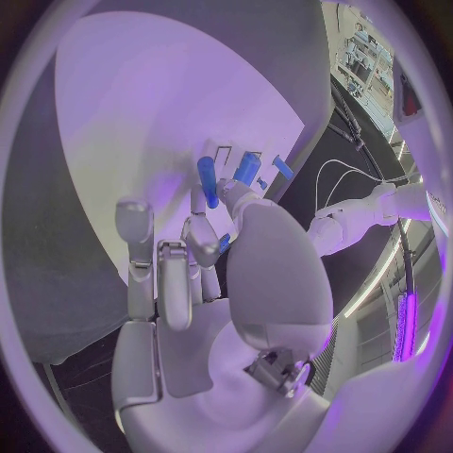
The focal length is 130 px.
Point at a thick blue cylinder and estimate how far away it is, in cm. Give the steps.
Pixel: (250, 162)
Endpoints: (240, 164), (256, 172)
Size in the image = √((256 - 240)² + (172 - 164)²) = 18 px
True size ≈ 2.0 cm
Distance = focal length × true size / size in the image = 130 × 2.0 / 18 = 14.4 cm
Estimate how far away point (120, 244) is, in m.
0.106
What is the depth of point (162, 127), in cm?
7.1
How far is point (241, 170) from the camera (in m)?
0.141
